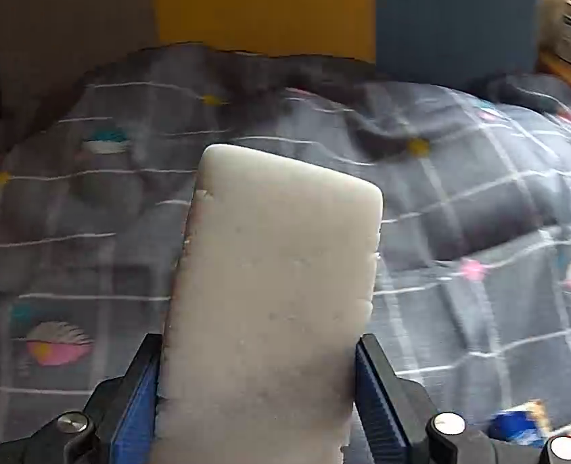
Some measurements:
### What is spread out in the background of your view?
A rumpled dark grey checked cloth

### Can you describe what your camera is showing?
A pale, off-white block with rough edges is between the two dark jaws of my gripper, with a rumpled dark grey checked cloth behind it.

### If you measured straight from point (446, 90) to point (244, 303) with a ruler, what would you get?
about 66 cm

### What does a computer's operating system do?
It manages the computer's hardware and lets other programs run on it.

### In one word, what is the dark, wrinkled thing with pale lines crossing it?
Cloth

